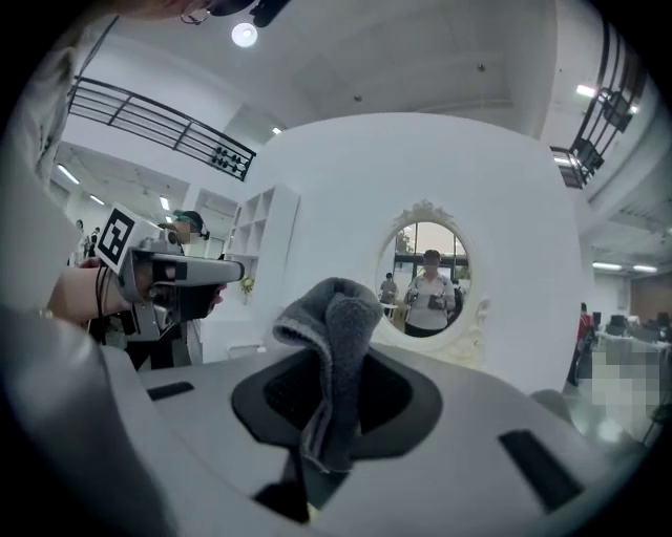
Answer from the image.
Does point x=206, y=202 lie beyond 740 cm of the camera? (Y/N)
N.
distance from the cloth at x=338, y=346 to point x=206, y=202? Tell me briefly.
~464.3 cm
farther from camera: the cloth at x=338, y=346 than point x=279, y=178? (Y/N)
N.
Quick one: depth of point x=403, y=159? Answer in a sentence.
I'd say 85.5 cm.
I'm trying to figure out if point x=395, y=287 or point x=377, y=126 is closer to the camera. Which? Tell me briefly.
point x=395, y=287
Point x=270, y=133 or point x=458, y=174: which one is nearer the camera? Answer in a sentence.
It looks like point x=458, y=174 is nearer.
